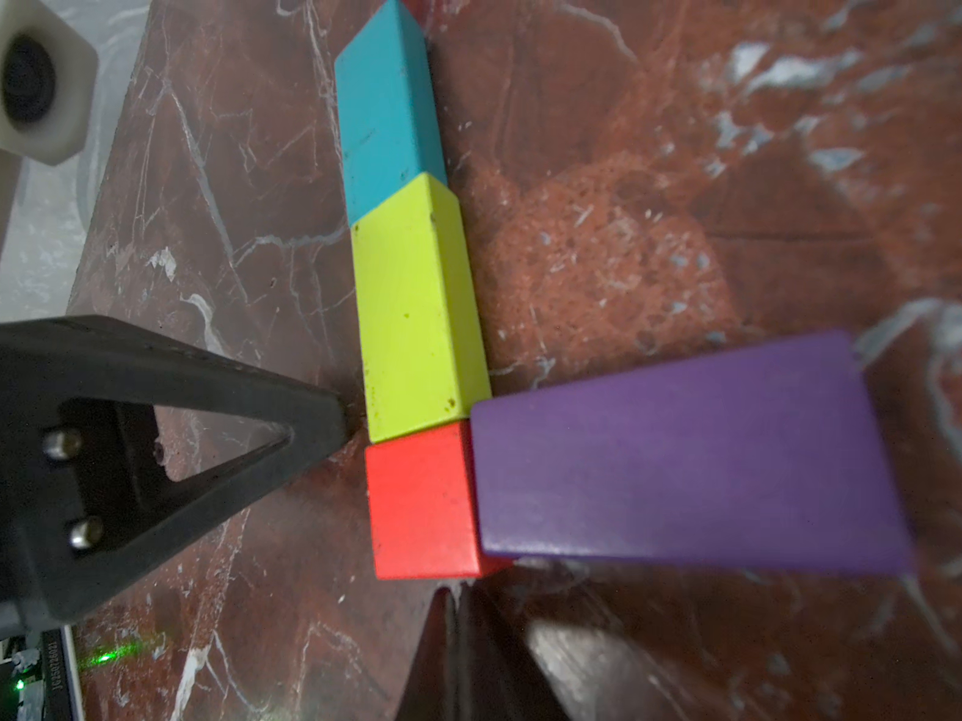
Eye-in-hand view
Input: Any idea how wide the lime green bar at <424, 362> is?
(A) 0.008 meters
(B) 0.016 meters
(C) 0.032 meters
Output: C
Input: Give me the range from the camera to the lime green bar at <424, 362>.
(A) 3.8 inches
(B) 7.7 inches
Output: A
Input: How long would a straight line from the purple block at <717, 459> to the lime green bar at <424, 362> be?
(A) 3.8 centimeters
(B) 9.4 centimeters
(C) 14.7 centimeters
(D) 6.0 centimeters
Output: D
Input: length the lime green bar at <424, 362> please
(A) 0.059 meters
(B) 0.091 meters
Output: A
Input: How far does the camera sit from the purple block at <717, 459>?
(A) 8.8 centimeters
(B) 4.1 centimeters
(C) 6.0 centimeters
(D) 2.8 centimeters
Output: C
